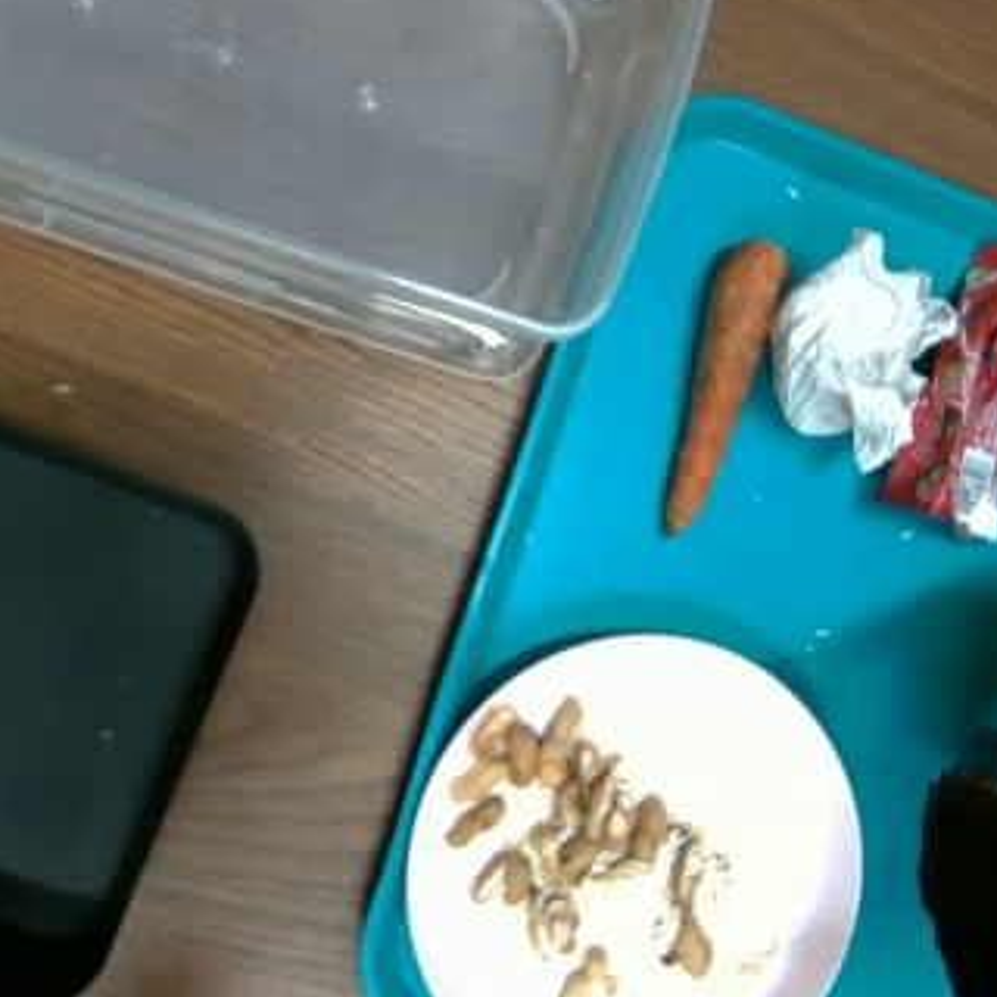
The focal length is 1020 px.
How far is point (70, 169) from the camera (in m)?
0.302
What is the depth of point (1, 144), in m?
0.302
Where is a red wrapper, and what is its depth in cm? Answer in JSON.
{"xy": [951, 468], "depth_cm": 42.2}
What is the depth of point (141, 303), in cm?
40.1
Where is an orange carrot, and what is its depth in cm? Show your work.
Pixel: (749, 281)
Edges: (682, 530), (760, 242)
Apparent size = √((760 - 682)² + (530 - 242)²) = 298 px
True size ≈ 12.2 cm
Distance = focal length · true size / apparent size = 1020 · 12.2 / 298 = 41.8 cm
